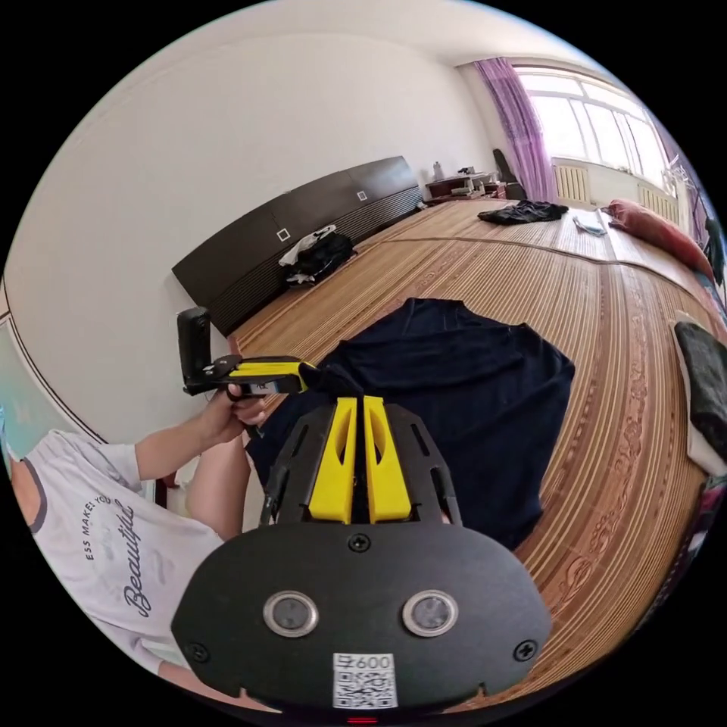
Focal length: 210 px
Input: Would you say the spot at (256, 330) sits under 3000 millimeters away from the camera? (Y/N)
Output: Y
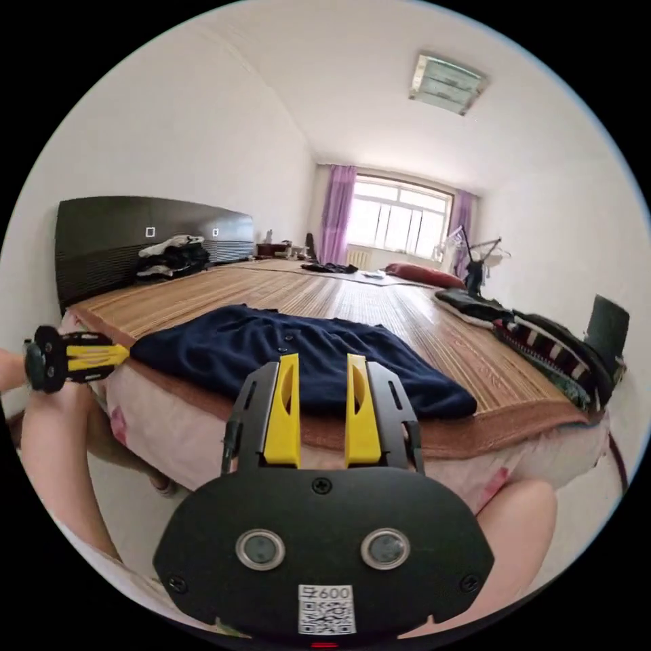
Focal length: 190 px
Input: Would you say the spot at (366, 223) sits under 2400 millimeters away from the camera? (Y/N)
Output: N
